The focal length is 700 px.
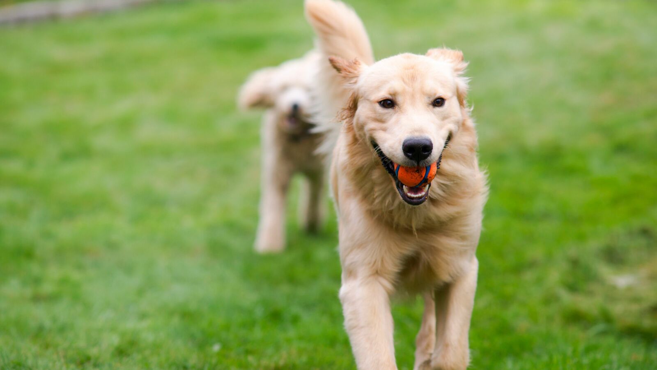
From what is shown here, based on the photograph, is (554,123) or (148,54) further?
(148,54)

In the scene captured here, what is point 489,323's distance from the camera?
5.25 m

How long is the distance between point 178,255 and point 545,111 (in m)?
5.46

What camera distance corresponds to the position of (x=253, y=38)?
14258 millimetres

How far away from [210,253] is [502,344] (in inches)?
126

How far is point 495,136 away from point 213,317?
17.2ft

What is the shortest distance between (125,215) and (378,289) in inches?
193

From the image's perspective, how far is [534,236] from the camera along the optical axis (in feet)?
21.9

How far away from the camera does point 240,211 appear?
8242 mm

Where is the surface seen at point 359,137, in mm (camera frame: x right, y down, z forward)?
(161, -249, 3652)

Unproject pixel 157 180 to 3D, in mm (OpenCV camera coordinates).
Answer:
(-2208, -61, 9008)

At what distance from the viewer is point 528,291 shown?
5.77 meters

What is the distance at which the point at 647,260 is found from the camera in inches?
236

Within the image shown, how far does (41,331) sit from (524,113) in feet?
23.1

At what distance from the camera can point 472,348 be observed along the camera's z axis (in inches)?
190

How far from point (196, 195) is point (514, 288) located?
4.33 meters

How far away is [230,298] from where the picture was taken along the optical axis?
571cm

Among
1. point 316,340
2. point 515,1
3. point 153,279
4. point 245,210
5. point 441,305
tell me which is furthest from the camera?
point 515,1

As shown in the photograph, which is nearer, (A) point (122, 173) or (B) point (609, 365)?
(B) point (609, 365)

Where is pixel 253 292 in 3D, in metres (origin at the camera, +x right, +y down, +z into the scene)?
(-0.64, 0.92, 5.93)

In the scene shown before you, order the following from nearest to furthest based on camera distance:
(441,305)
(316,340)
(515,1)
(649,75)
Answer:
(441,305), (316,340), (649,75), (515,1)

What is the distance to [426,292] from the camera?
401cm

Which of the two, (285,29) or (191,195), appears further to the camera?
(285,29)
